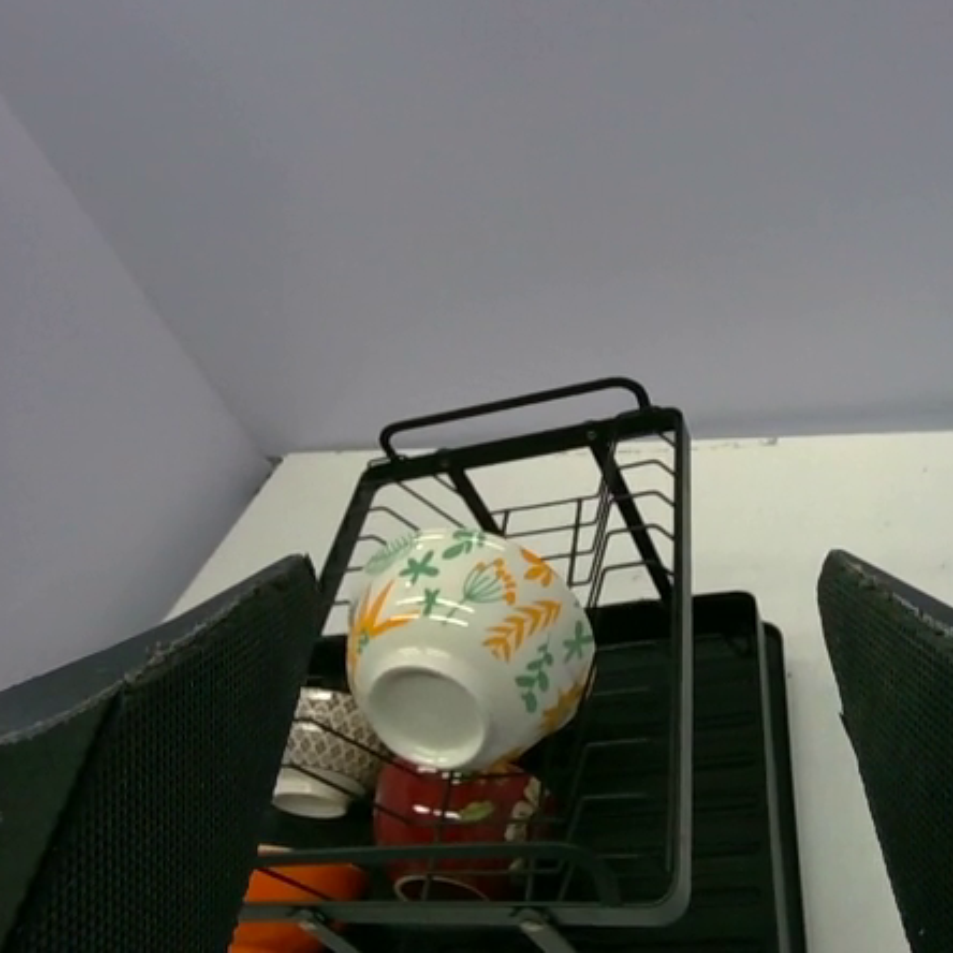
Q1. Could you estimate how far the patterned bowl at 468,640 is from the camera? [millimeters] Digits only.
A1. 338

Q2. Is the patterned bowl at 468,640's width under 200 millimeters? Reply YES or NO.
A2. YES

